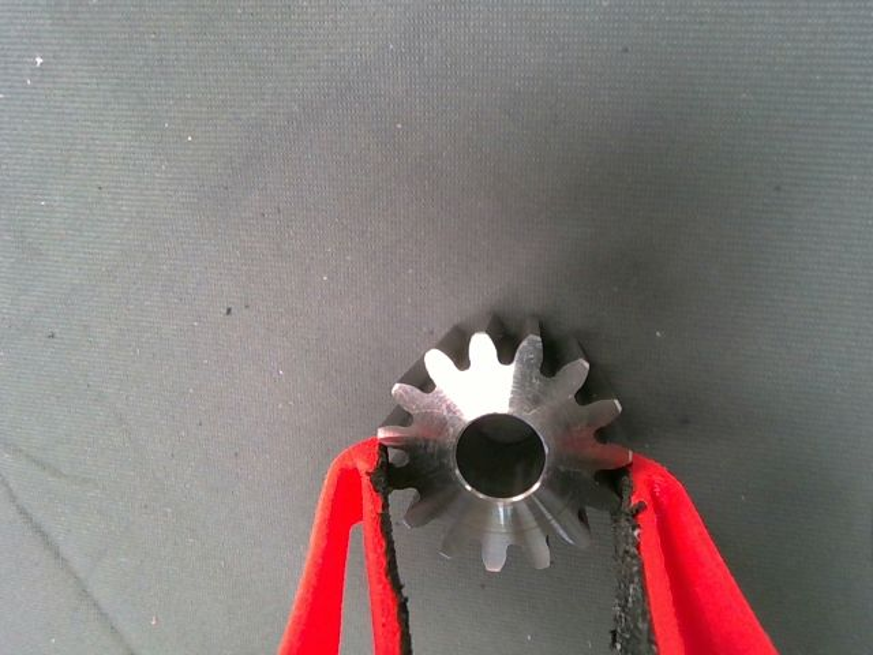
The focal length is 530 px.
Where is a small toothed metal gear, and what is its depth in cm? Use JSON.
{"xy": [505, 450], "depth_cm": 9.3}
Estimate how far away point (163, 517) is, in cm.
13.2
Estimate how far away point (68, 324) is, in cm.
12.4
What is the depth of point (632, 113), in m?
0.096
